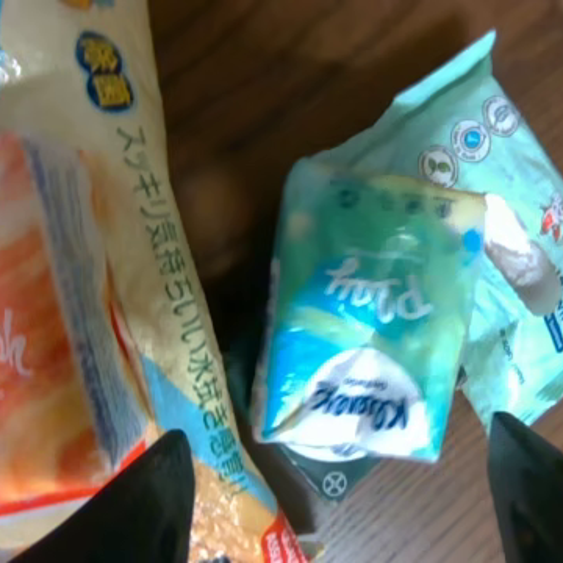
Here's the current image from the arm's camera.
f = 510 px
Question: Before grasping the packet @ <380, 235>, does the gripper need to go left? (Y/N)
Answer: N.

Question: Measured only along the gripper's pointing direction, how far away from the fingertips is the teal pack @ <449, 138>?
Answer: About 0.096 m, forward only.

Question: Which way to the teal pack @ <449, 138> from the tool tip, left or right?
Answer: Right.

